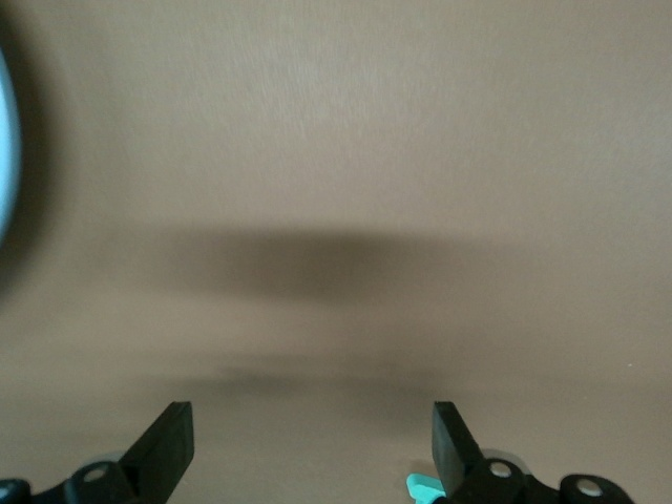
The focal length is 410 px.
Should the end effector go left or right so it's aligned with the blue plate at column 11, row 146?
Left.

